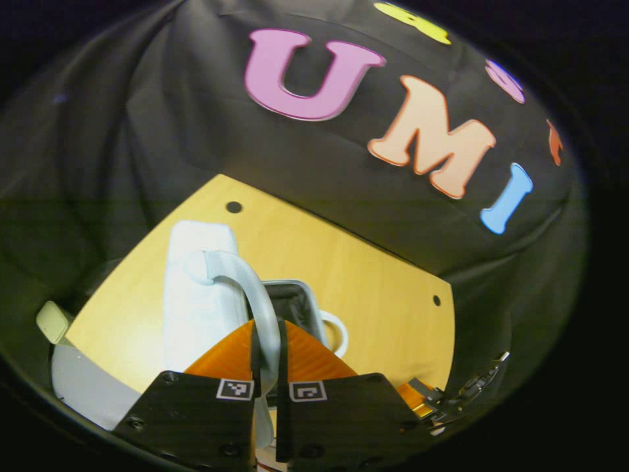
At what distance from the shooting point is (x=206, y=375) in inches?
2.58

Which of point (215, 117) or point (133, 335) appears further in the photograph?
point (215, 117)

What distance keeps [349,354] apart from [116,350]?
1.653 ft

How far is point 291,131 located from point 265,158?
13.6cm

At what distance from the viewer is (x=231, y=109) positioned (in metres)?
0.433

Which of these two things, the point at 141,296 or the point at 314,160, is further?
the point at 314,160

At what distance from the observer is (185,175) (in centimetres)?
67.3

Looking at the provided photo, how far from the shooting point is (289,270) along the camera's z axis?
1.691 feet

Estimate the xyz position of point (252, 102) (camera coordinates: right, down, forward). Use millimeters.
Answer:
(-134, -383, 410)

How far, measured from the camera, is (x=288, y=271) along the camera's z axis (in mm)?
512

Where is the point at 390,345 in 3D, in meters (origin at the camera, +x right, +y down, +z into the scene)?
(0.221, 0.328, 0.472)

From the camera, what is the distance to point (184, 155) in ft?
1.981

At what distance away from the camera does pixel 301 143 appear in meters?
0.483

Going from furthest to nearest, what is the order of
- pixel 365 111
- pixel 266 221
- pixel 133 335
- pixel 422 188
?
pixel 266 221
pixel 422 188
pixel 365 111
pixel 133 335

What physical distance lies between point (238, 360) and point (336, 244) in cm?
57.7

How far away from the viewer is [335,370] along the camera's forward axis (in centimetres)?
8.3

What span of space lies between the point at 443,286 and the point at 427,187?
53.2 cm

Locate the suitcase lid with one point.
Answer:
(195, 295)
